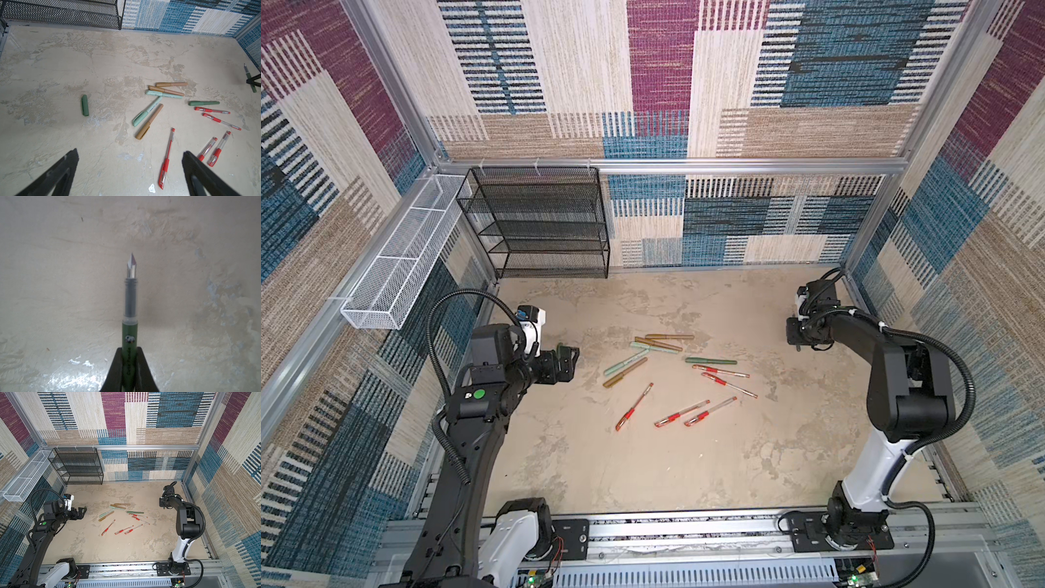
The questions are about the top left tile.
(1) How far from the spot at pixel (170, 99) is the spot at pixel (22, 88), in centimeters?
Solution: About 44.9 centimeters.
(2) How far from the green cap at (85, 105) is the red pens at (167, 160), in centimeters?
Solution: About 26.3 centimeters.
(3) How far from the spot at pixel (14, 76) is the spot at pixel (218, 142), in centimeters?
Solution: About 64.6 centimeters.
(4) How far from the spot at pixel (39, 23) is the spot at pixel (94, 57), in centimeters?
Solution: About 24.3 centimeters.
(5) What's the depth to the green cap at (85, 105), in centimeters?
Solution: Roughly 30.4 centimeters from the viewpoint.
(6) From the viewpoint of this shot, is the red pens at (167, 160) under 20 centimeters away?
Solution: No
